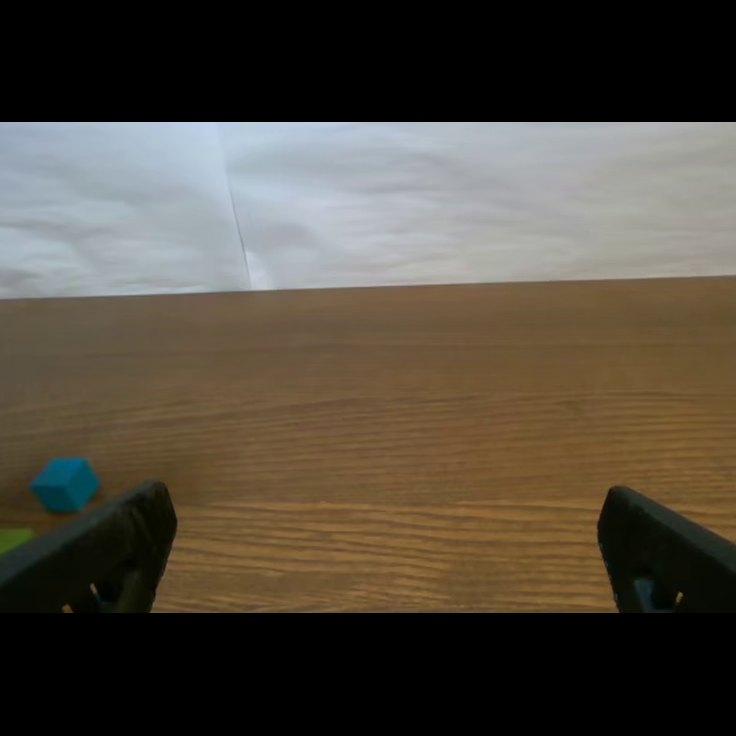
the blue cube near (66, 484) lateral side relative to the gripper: left
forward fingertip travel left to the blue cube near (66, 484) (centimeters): 15.8
